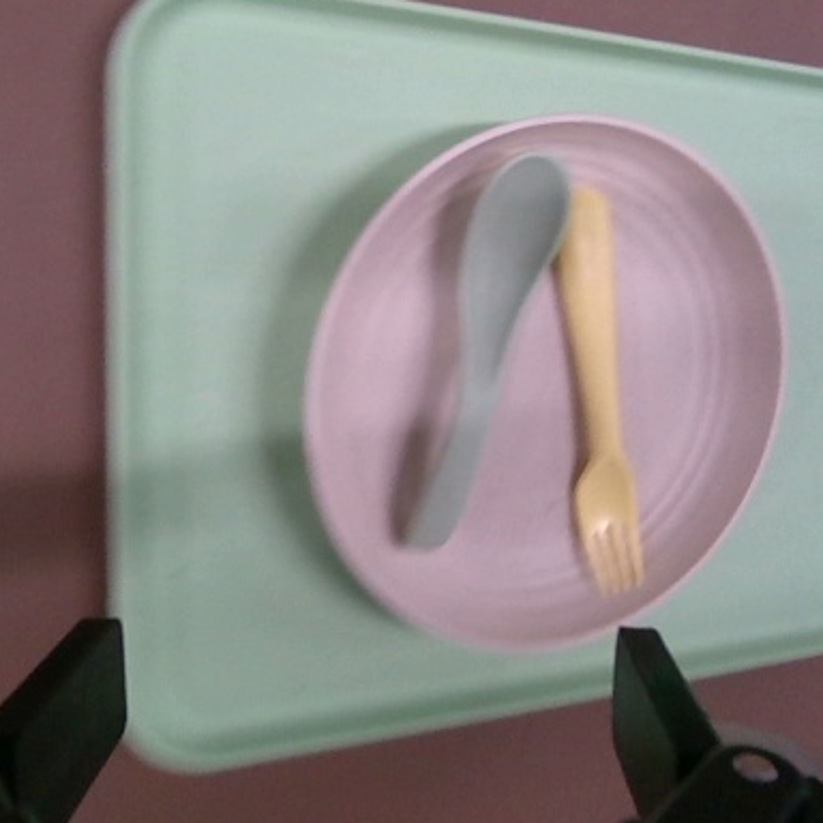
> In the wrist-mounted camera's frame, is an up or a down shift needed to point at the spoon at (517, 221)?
up
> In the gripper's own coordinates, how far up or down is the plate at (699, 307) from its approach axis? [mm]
up: 67
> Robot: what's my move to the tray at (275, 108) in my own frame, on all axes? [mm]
left: 38 / up: 134 / forward: 117
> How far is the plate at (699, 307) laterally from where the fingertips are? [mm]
right: 123
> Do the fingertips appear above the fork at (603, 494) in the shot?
no
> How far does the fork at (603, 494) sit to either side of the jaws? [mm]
right: 82
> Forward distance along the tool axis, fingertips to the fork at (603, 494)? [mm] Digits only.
166
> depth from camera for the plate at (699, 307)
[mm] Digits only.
339
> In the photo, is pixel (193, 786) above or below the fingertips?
below
